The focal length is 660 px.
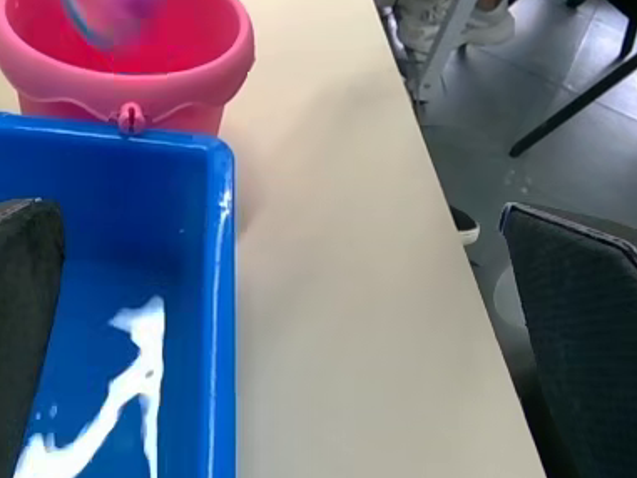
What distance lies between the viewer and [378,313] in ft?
1.075

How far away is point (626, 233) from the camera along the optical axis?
7.9cm

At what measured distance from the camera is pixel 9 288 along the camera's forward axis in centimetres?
7.1

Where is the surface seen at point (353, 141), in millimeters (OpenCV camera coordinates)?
(21, -62, 426)

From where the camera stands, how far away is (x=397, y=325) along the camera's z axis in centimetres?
32.5

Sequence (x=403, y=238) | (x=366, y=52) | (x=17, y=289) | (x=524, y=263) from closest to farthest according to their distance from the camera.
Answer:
(x=17, y=289) < (x=524, y=263) < (x=403, y=238) < (x=366, y=52)

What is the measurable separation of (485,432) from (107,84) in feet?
0.705

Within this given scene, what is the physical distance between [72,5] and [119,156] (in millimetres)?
79

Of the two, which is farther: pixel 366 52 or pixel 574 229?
pixel 366 52

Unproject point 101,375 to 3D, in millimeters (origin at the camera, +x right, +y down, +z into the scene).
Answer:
(-86, 54, 252)

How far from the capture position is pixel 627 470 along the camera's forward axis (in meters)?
0.074

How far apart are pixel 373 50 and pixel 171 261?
29.6 centimetres

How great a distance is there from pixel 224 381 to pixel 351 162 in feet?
0.770

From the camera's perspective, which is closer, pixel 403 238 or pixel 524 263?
pixel 524 263

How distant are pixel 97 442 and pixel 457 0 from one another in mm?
1333

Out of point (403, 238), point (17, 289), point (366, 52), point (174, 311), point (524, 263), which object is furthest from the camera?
point (366, 52)

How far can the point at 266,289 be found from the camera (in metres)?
0.321

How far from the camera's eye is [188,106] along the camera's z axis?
271mm

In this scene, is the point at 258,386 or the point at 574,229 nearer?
the point at 574,229

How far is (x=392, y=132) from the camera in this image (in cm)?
44.0

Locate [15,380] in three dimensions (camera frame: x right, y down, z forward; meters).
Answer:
(-0.035, 0.016, 0.073)

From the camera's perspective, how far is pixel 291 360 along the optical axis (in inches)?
11.56

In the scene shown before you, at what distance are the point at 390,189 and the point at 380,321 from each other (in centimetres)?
10.3
